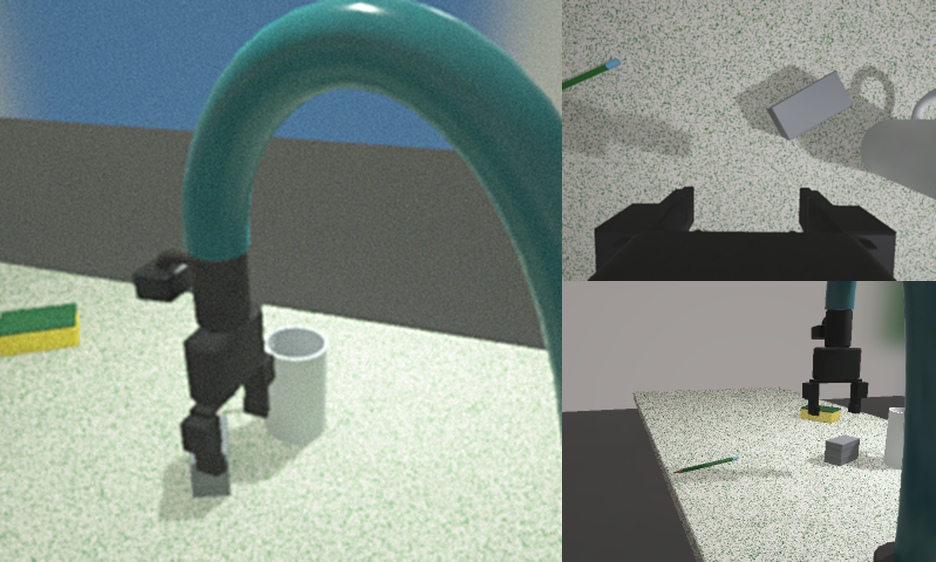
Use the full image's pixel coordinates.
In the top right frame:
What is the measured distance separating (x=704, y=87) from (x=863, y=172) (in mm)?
224

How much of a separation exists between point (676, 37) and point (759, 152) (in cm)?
16.7

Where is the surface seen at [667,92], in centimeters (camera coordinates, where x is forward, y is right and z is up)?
(24.4, -9.8, 5.9)

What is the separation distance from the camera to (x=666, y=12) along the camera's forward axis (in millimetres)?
235

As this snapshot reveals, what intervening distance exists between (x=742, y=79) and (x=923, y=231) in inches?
12.09

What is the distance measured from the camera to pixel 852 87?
246 millimetres

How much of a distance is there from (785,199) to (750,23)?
0.715 feet

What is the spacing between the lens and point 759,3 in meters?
0.235

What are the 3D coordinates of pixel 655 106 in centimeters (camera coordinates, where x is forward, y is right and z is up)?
(24.6, -11.4, 4.1)

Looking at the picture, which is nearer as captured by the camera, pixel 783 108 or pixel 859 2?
pixel 783 108

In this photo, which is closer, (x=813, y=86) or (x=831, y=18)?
(x=813, y=86)

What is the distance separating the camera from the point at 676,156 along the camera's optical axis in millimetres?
252

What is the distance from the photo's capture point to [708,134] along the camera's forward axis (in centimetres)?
25.0

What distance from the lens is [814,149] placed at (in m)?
0.253

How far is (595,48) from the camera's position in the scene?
23.8 centimetres

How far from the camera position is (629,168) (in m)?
0.253
